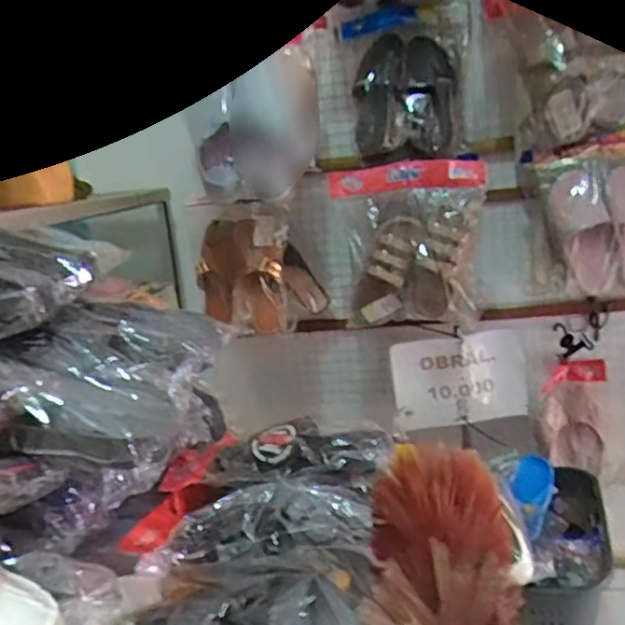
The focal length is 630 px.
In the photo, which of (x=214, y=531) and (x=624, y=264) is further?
(x=624, y=264)

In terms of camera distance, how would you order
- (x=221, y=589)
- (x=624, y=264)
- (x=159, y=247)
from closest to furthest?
1. (x=221, y=589)
2. (x=624, y=264)
3. (x=159, y=247)

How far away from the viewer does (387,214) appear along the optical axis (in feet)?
4.412

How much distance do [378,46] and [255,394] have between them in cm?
91.2

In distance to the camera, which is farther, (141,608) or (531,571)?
(531,571)

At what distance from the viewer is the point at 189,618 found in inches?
21.50

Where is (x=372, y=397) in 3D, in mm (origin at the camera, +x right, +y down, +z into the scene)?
(163, 232, 1708)

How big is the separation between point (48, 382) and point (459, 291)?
91.9cm

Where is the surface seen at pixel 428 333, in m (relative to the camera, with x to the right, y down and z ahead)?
(0.275, 0.050, 1.489)

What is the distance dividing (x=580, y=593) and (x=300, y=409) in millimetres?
787

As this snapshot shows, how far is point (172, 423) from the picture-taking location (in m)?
0.576

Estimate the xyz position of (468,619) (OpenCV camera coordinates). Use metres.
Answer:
(0.111, 0.218, 0.446)

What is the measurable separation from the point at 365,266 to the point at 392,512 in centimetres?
85.8

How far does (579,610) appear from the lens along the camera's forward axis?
1099 mm

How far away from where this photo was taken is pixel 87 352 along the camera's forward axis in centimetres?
59.4

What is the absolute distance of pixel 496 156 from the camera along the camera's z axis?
1572 millimetres

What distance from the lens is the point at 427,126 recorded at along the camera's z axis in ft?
4.489

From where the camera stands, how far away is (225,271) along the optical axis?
1378mm

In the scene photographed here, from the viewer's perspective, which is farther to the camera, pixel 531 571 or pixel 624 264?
pixel 624 264

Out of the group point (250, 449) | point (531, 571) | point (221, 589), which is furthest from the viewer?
point (531, 571)

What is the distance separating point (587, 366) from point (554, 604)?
0.594 meters

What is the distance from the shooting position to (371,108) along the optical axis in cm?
138.8

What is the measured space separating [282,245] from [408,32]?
54.4cm
